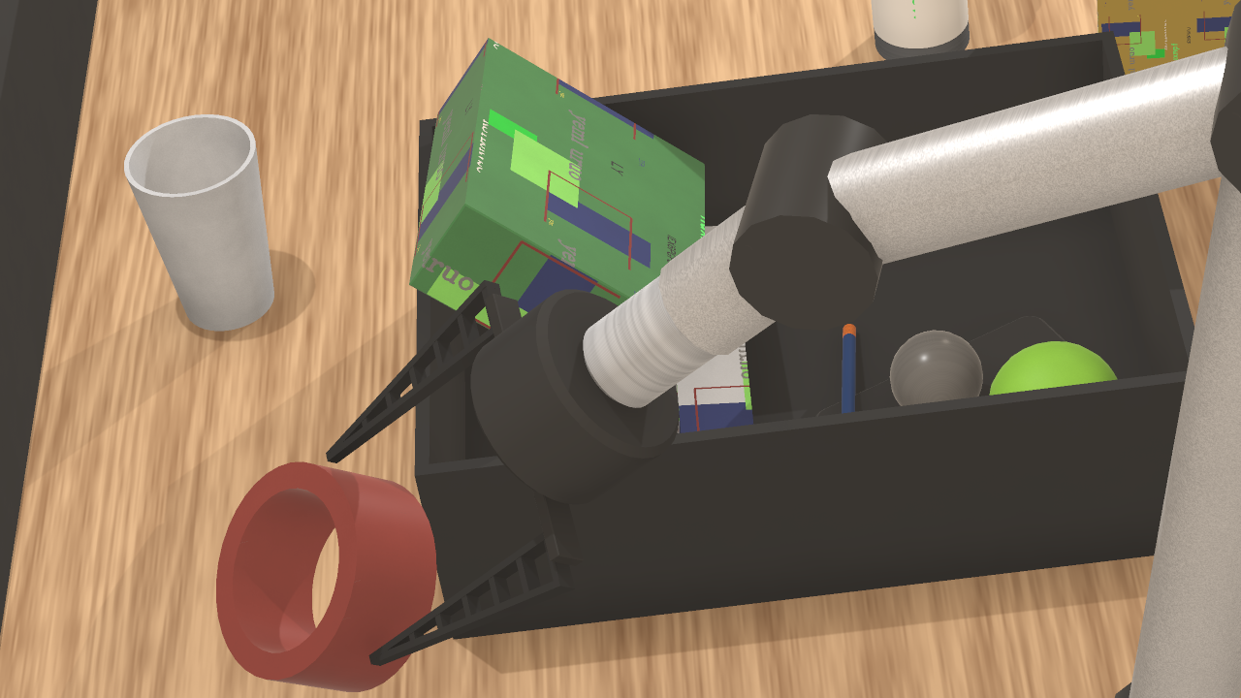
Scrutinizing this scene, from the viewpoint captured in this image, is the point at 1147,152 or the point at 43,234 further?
the point at 43,234

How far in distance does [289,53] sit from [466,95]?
38.0 centimetres

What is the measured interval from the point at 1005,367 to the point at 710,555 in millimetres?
190

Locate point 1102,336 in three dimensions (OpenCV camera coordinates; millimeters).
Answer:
(272, -7, 1777)

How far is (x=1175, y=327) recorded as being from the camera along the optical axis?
1616 millimetres

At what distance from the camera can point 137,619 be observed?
1710 mm

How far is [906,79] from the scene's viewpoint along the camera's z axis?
5.914ft

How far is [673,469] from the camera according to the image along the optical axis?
5.230ft

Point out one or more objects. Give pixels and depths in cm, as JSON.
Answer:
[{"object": "ball", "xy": [935, 369], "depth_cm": 169.5}]

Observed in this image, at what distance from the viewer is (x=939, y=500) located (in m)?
1.616

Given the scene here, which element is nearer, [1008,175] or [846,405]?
[1008,175]

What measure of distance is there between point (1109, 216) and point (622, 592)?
1.337 feet

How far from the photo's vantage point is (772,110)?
1.813 metres

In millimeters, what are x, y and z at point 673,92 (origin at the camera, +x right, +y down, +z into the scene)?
(30, -147, 1805)

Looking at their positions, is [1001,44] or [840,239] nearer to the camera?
[840,239]

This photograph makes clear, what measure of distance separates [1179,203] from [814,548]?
1.225ft

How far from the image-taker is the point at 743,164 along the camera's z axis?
183.8cm

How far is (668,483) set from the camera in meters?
1.600
